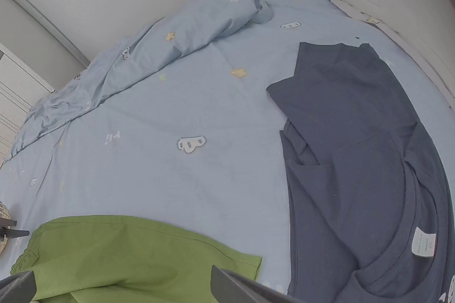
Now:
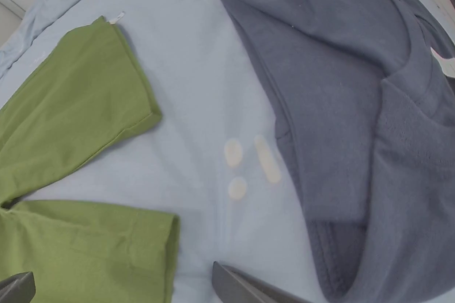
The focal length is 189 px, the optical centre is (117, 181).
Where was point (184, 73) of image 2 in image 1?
[249, 231]
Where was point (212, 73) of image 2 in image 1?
[265, 237]
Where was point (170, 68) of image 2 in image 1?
[240, 222]
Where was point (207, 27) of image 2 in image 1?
[269, 190]
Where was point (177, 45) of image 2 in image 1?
[247, 200]
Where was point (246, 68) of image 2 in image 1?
[285, 240]
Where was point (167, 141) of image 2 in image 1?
hidden
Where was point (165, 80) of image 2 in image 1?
[236, 232]
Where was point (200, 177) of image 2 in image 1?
out of view
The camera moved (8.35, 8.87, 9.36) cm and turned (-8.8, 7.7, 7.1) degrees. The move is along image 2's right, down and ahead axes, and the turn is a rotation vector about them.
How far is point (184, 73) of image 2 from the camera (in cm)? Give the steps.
Match in image 1: (249, 231)
Lens distortion: too large to triangulate
Depth ~ 12.4 cm
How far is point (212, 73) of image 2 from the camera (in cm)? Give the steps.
Match in image 1: (265, 237)
Lens distortion: too large to triangulate
Depth ~ 11.0 cm
